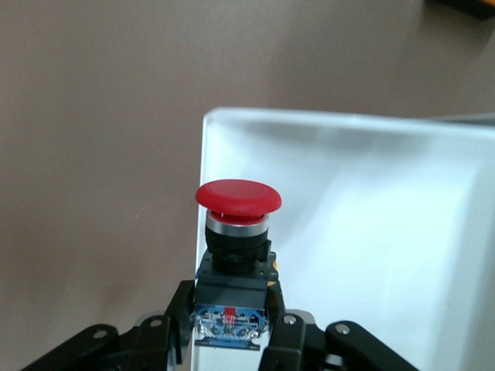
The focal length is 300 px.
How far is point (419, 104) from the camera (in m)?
0.337
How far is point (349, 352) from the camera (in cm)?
9.6
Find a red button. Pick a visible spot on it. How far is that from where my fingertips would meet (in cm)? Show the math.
Where the fingertips would meet: at (229, 295), depth ≈ 16.4 cm
Red button: at (241, 201), depth ≈ 12.7 cm
Forward = object depth - fingertip depth = 12.7 - 16.4 = -3.7 cm
Right of the fingertips ≈ 0.8 cm
Down from the fingertips ≈ -5.4 cm
Distance = √(forward² + right² + down²) = √((-3.7)² + 0.8² + (-5.4)²) = 6.6 cm
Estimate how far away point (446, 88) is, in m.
0.334
